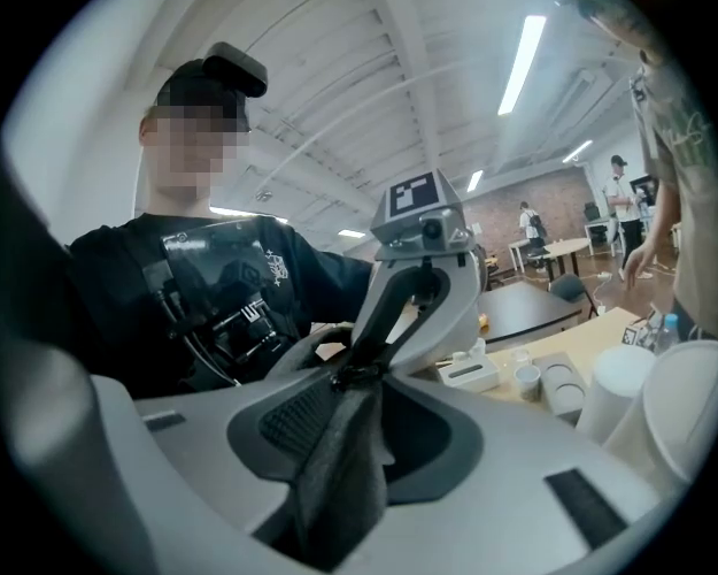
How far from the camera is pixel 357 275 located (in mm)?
379

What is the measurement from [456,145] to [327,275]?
3.604 m

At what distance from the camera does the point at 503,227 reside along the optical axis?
3.388 m

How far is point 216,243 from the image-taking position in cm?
17.1

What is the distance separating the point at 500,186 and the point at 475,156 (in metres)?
1.218

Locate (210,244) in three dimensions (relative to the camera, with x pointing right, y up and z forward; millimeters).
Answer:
(-175, 51, 165)

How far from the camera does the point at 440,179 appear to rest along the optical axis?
0.146m

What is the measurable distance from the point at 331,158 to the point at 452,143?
6.798 ft

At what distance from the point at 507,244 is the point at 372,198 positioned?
346.4 cm

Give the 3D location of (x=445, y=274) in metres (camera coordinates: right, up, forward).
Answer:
(0.067, 0.010, 0.127)

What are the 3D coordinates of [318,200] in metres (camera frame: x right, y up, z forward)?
(-0.762, 1.644, 3.030)

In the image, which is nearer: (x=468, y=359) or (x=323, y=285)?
(x=323, y=285)

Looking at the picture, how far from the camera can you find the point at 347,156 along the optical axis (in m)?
2.210

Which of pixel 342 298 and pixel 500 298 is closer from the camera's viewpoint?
pixel 342 298

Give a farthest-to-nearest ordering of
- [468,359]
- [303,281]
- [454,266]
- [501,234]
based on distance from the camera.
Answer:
[501,234] → [468,359] → [303,281] → [454,266]

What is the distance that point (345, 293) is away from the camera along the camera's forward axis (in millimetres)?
366

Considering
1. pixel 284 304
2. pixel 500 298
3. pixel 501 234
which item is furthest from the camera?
pixel 501 234

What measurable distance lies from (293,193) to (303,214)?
2.483 ft

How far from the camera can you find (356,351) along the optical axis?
12.4 cm

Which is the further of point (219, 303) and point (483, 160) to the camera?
point (483, 160)

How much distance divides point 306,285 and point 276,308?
0.322 ft

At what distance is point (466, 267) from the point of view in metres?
0.120

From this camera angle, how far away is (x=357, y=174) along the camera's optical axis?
269.6cm
